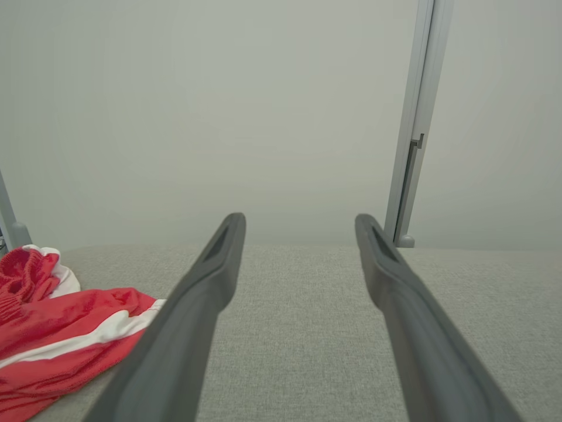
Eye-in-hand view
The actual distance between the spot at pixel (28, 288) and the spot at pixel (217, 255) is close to 13.5 in.
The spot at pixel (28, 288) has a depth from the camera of 12.4 in.
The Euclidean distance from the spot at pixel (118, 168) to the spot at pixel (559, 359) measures 33.4 in.
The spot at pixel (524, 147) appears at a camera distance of 23.8 in.
